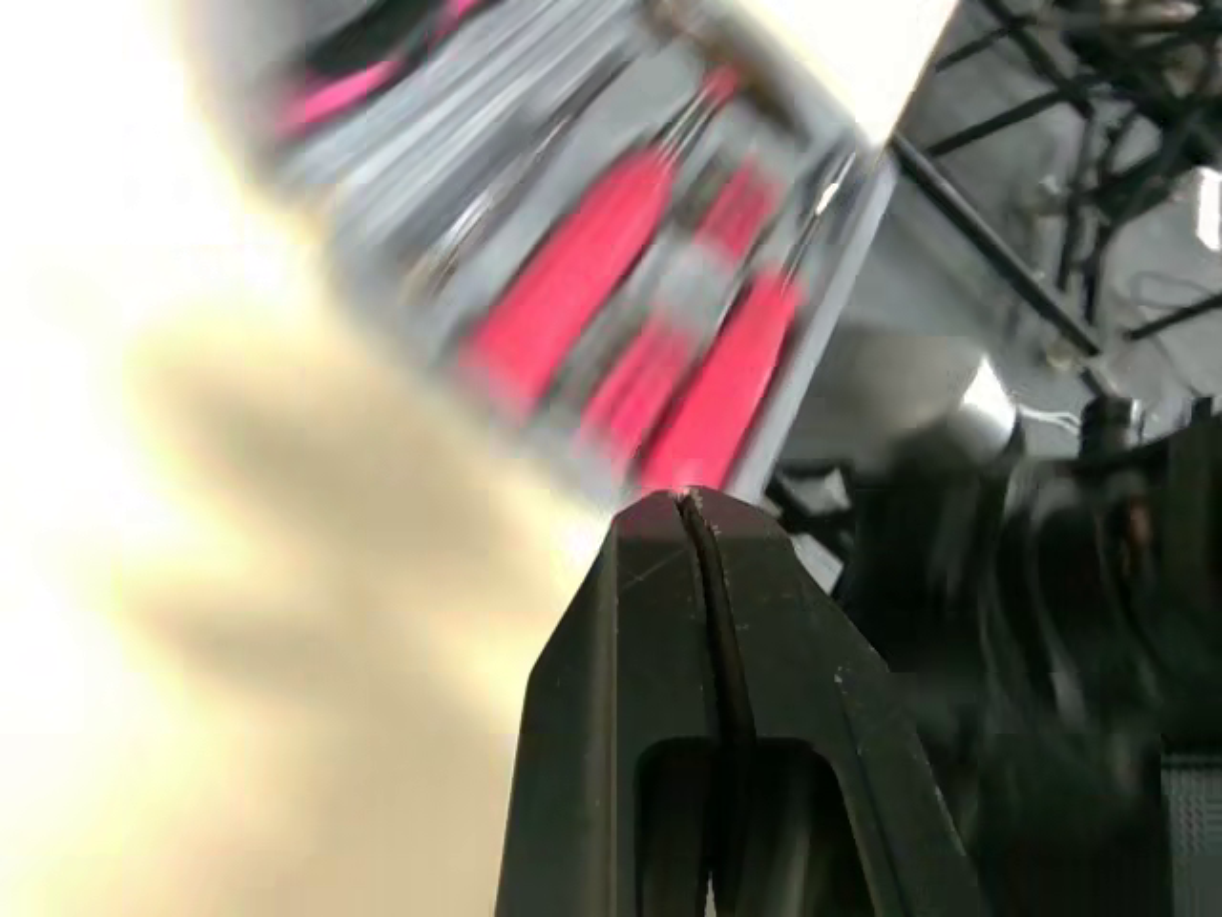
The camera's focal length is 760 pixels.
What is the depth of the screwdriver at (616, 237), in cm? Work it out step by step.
True size: about 2.1 cm
Opposite edges: (577, 208), (639, 254)
Size in the image = sqrt((639 - 577)^2 + (254 - 208)^2) = 77 px
Depth = focal length * true size / size in the image = 760 * 2.1 / 77 = 20.7 cm
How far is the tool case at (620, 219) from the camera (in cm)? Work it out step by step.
True size: about 14.7 cm
Opposite edges: (409, 70), (818, 359)
Size in the image = sqrt((818 - 409)^2 + (359 - 70)^2) = 501 px
Depth = focal length * true size / size in the image = 760 * 14.7 / 501 = 22.3 cm
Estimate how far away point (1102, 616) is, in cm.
23.5
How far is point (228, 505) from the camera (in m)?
0.15
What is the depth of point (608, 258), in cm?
21.1
